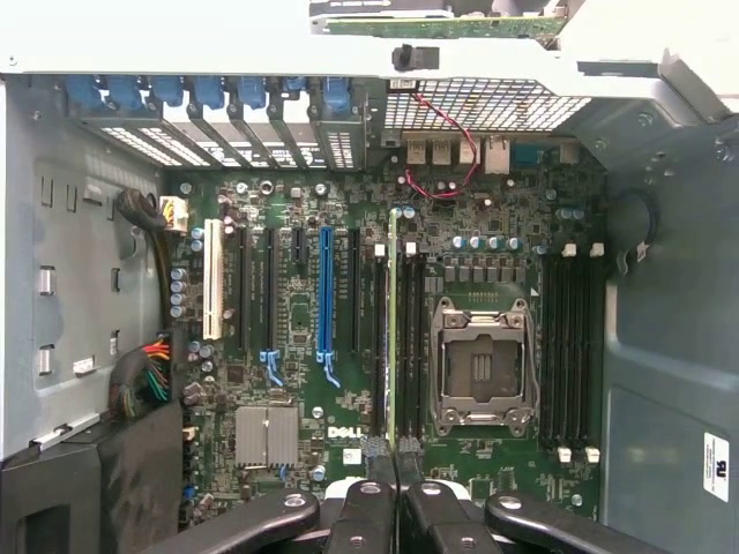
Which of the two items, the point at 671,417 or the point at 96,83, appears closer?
the point at 96,83

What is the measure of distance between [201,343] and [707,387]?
1.037 feet

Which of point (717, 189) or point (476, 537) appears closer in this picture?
point (476, 537)

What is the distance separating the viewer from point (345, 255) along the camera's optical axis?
0.34 m

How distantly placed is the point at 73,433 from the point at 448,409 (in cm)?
23.4

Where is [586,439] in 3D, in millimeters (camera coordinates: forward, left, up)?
(332, -160, -116)

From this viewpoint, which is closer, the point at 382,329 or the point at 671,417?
the point at 671,417

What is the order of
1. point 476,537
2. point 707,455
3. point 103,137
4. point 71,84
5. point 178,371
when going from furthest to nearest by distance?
point 178,371 > point 103,137 > point 707,455 > point 71,84 > point 476,537

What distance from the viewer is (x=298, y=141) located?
0.869 ft

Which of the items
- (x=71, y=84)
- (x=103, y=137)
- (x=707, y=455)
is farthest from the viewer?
(x=103, y=137)

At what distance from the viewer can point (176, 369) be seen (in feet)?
1.03

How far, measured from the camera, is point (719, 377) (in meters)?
0.23

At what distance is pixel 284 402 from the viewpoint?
0.34 m

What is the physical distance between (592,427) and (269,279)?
0.26 metres

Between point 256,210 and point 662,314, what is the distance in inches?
10.99

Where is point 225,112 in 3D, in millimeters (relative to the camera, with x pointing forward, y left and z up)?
(230, 73, 86)

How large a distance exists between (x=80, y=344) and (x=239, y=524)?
213 mm

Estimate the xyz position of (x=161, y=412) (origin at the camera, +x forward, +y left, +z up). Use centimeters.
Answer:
(28.3, 13.0, -8.2)

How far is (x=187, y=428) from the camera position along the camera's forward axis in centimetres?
33.1

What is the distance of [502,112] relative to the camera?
266 mm

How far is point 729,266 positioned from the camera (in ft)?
0.73

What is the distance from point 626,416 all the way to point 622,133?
188 mm

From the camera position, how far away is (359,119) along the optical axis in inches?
8.96
